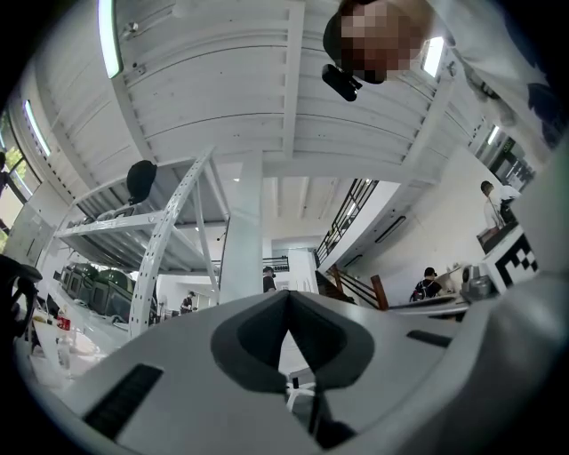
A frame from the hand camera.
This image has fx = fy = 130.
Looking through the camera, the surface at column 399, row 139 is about 1.42 m away.
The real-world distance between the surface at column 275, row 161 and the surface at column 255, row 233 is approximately 1.03 m.
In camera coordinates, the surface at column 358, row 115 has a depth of 1.23 m.
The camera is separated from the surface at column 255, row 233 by 0.85 m.
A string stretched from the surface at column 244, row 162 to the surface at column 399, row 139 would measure 2.21 m.
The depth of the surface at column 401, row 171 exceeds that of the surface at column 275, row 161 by 0.28 m.
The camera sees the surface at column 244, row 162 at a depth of 1.36 m.
